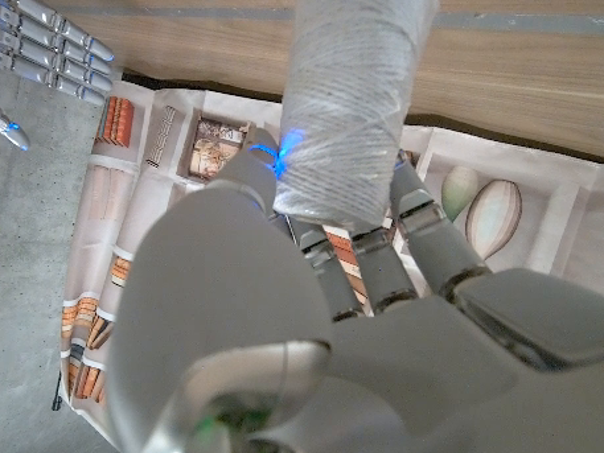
Point (105, 111) sits 28 in from the camera.
The picture puts point (116, 223) at a depth of 29 in.
A straight line from point (105, 111) to point (17, 366) would be 31 in long.
Looking through the camera, point (153, 210) is about 26 in away.
The scene depth at point (529, 32) is 11 in.
From the look of it, point (17, 366) is 32 in from the camera.
In this image, the depth of point (56, 70) is roughly 13 in.
Measured from the camera, point (230, 101) is 24 in away.
